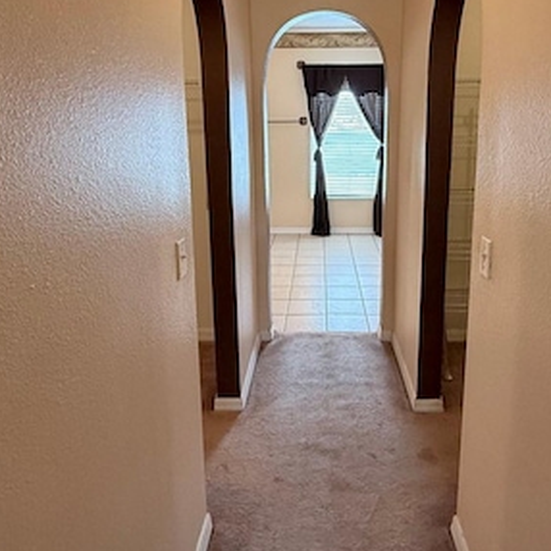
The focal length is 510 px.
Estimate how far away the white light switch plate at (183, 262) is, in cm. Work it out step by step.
Edge pixels: (181, 237), (183, 280)
Actual size ≈ 12.1 cm
Size in the image = √((183 − 181)² + (280 − 237)²) = 43 px
Depth = focal length × actual size ÷ size in the image = 510 × 12.1 ÷ 43 = 143.5 cm
